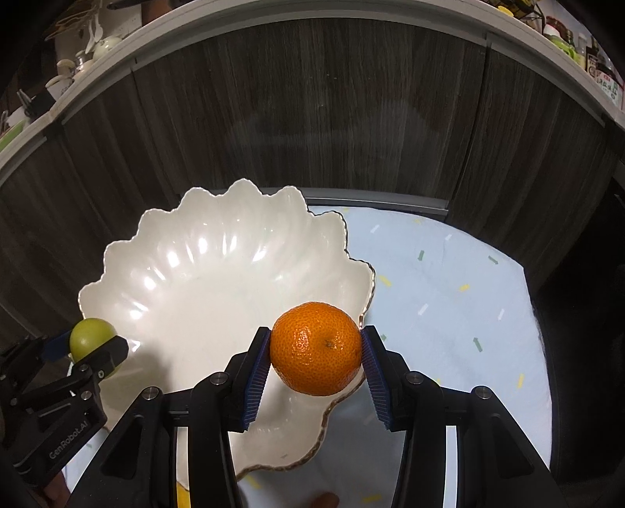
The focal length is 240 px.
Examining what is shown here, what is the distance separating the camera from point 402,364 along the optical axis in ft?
0.266

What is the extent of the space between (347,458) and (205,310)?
18.7 cm

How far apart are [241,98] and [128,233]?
1.927 ft

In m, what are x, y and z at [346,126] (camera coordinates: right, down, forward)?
(0.047, -0.223, 0.327)

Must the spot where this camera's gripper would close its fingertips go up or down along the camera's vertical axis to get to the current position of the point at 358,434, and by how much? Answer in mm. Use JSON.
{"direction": "down", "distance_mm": 90}

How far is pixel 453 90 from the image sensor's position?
239 millimetres

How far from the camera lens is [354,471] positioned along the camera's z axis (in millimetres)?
133

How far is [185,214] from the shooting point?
24.5 cm

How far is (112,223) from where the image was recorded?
0.560 meters

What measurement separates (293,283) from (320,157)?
9.95 inches

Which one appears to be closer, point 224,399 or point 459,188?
point 224,399

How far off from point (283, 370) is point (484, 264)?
0.259m

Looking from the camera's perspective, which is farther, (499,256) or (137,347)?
(499,256)

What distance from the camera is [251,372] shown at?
0.257 ft

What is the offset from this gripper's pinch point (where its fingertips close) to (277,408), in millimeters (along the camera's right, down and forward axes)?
(-30, 68, 29)

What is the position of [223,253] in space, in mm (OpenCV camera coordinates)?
(-104, -19, 256)

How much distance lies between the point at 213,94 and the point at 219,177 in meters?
0.173

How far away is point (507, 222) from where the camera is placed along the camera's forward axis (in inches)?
15.82

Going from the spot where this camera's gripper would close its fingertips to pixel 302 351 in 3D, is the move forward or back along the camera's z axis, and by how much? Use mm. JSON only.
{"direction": "back", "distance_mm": 32}

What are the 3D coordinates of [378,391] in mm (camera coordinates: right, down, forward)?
(22, 44, 77)

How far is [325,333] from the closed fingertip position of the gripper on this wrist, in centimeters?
2.8

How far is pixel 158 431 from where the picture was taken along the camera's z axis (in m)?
0.046

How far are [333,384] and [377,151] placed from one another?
1.204 ft

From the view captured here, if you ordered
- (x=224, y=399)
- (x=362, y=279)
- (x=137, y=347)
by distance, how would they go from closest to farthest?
1. (x=224, y=399)
2. (x=362, y=279)
3. (x=137, y=347)

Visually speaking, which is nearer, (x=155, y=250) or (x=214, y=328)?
(x=214, y=328)

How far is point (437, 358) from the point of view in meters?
0.185

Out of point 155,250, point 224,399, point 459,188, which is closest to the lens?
point 224,399
